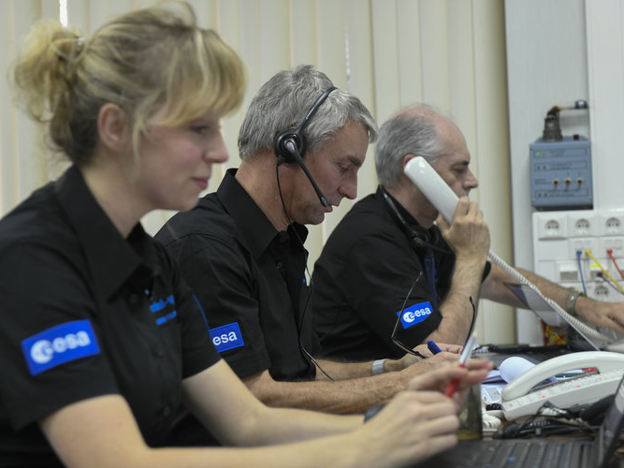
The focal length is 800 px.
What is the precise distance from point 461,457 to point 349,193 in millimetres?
936

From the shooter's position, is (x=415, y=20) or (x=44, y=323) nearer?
(x=44, y=323)

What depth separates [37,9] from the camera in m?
2.96

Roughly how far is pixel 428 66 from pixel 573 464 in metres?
2.03

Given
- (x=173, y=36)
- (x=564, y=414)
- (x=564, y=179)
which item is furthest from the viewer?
(x=564, y=179)

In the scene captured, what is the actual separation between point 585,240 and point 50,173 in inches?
77.4

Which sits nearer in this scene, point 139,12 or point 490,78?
point 139,12

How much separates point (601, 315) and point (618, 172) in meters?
0.60

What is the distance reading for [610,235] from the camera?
2.64 m

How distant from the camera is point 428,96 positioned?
286 centimetres

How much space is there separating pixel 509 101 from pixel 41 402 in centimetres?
223

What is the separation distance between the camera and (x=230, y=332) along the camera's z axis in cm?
148

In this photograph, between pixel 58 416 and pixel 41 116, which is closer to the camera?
pixel 58 416

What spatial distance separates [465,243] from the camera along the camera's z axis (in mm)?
2284

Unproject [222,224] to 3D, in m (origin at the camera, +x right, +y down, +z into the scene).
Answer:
(-0.18, -0.02, 1.63)

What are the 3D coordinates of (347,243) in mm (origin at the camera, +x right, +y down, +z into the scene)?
(98, 27, 2186)

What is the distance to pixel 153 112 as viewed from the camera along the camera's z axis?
1047 millimetres

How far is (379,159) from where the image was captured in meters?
2.46

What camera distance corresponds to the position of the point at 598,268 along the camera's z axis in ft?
8.64

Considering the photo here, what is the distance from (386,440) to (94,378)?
35cm

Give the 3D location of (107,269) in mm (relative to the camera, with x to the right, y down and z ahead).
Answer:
(-271, 46, 1052)

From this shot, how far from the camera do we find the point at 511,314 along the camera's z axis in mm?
2845

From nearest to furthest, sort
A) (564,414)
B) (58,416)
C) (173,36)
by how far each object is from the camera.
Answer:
(58,416)
(173,36)
(564,414)
